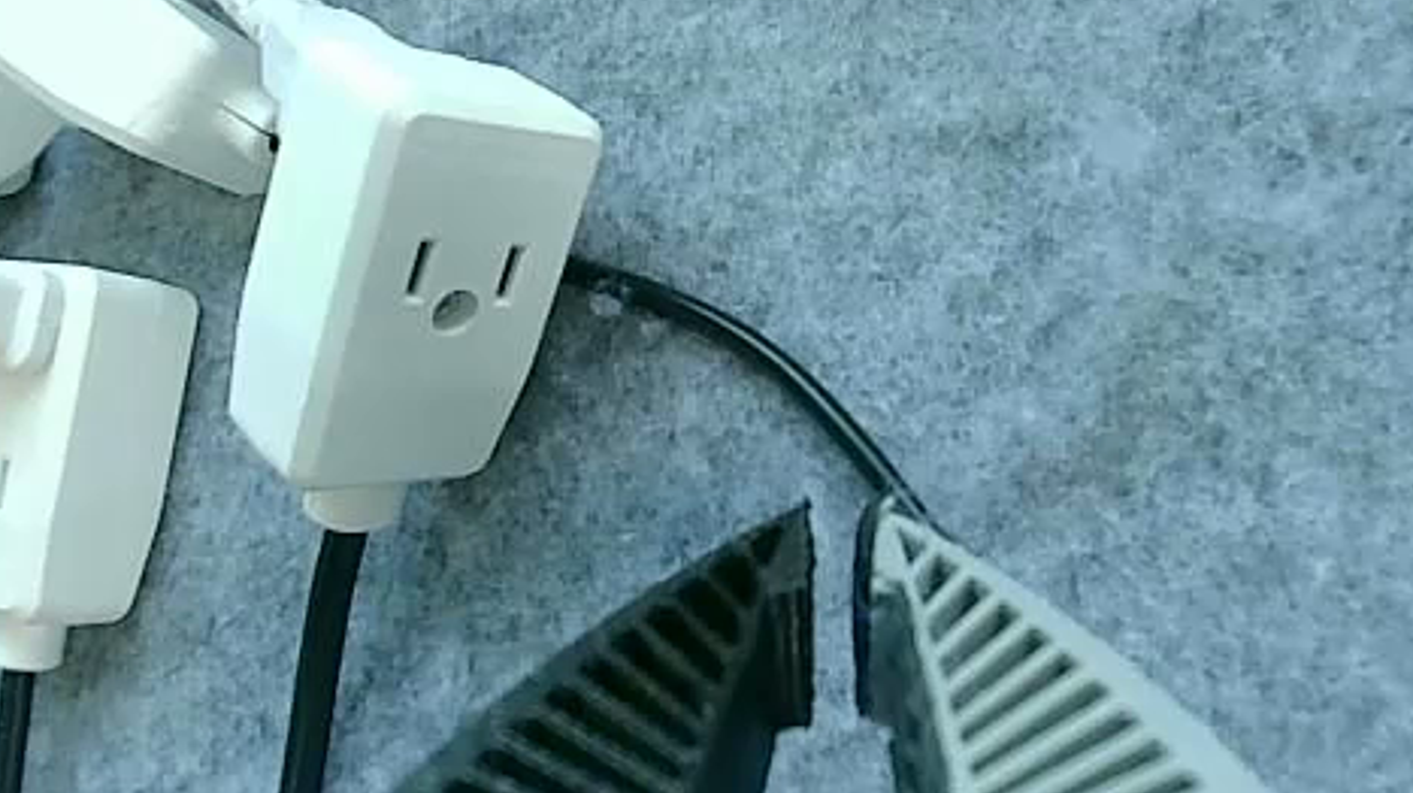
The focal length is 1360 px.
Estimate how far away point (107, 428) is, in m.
0.18
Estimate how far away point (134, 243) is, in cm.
20.5
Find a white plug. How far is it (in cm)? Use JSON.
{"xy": [46, 425], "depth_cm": 17.9}
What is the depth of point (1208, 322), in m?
0.14
